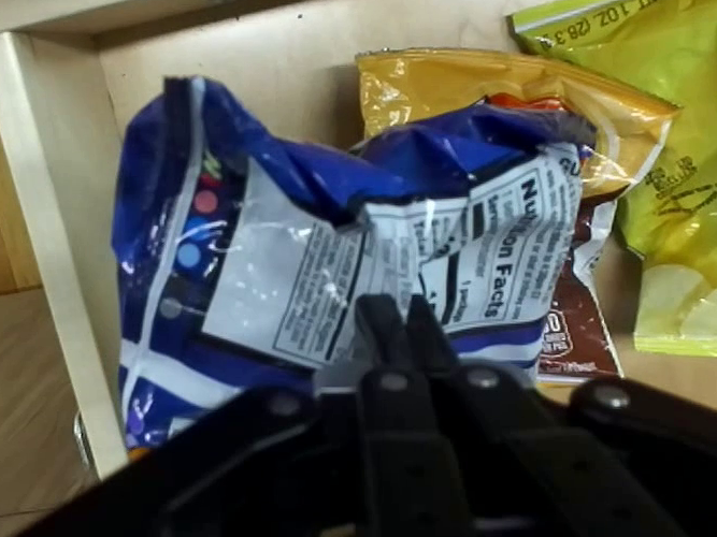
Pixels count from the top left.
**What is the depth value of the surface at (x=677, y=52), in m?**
0.288 m or so.

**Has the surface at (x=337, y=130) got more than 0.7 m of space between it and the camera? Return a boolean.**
False

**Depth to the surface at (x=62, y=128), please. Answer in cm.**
I'd say 27.0 cm.

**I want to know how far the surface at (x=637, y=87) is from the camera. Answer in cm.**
That's 29.9 cm.

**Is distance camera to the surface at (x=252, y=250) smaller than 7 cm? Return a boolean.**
False

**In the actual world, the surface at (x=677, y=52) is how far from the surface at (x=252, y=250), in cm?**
Roughly 19.4 cm in a straight line.

